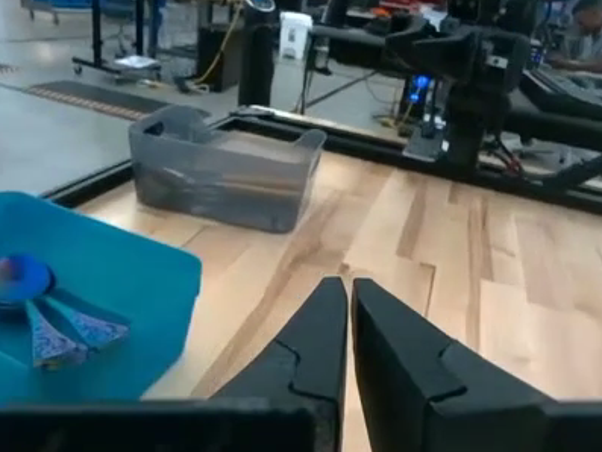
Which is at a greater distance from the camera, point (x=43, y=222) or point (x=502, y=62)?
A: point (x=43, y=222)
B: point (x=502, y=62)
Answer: B: point (x=502, y=62)
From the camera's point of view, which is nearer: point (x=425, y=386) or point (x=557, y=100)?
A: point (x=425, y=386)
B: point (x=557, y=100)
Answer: A: point (x=425, y=386)
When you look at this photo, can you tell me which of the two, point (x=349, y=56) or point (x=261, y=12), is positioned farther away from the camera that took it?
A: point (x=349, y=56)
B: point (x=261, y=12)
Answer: B: point (x=261, y=12)
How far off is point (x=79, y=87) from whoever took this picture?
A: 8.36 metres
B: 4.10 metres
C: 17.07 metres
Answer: B: 4.10 metres
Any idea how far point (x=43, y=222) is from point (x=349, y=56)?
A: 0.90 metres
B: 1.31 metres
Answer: A: 0.90 metres
